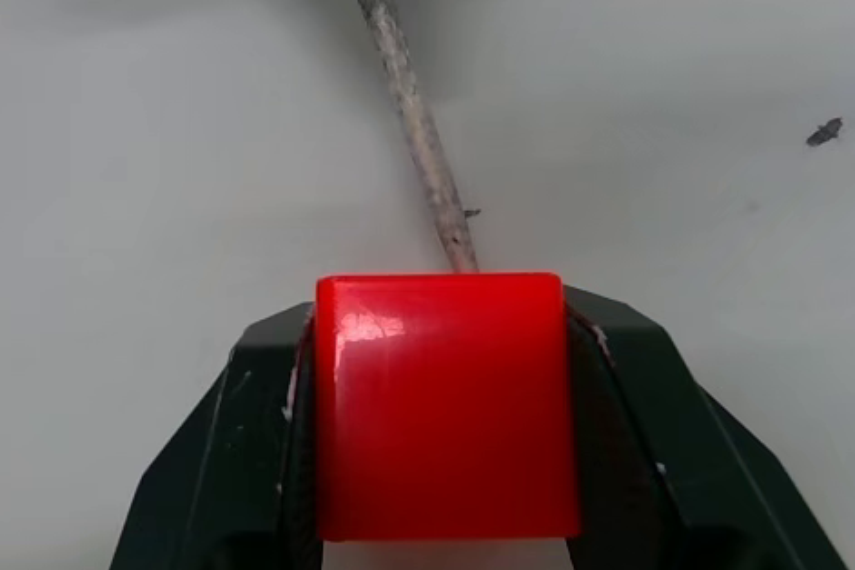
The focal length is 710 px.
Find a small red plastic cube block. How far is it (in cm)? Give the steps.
Position in the image: (442, 369)
Edges: (444, 276), (448, 538)
Span in the image = √((448 - 444)² + (538 - 276)²) = 262 px
True span ≈ 2.9 cm
Distance from the camera = focal length · true span / span in the image = 710 · 2.9 / 262 = 7.9 cm
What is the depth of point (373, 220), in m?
0.115
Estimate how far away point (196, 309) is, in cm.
11.4
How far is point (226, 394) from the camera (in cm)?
7.0
